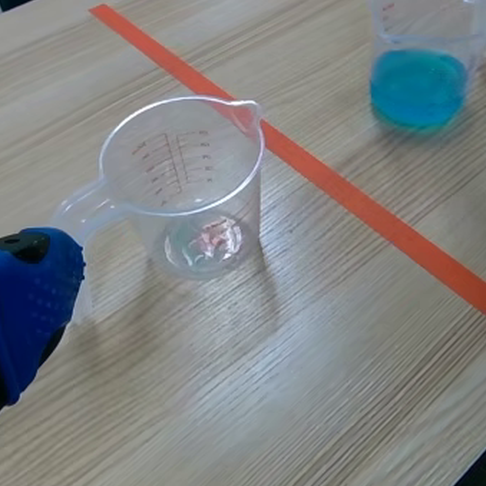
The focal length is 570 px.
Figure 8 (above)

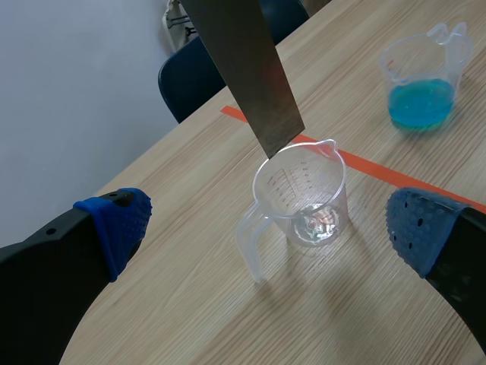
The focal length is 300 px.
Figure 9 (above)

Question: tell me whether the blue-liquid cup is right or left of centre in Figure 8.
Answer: right

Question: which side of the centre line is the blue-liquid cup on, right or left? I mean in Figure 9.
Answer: right

